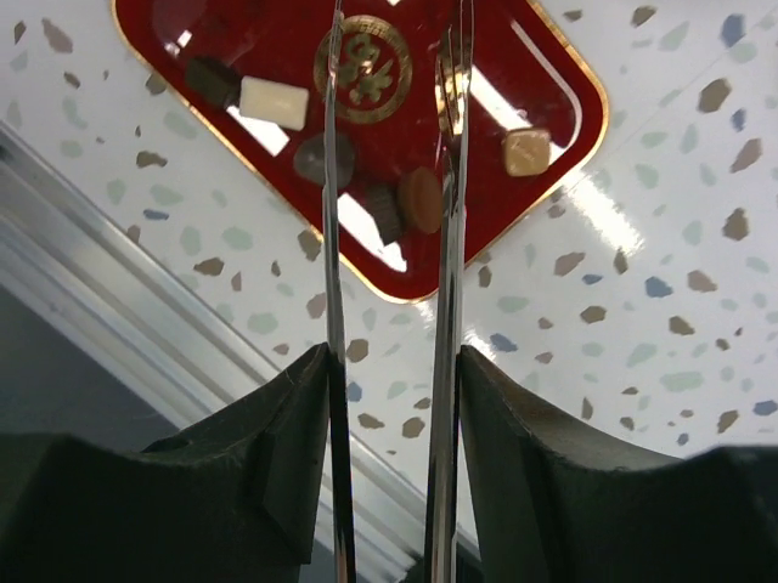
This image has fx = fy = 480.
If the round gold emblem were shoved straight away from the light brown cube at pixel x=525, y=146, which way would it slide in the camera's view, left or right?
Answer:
left
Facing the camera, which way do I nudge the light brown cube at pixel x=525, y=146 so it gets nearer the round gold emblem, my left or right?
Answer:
right
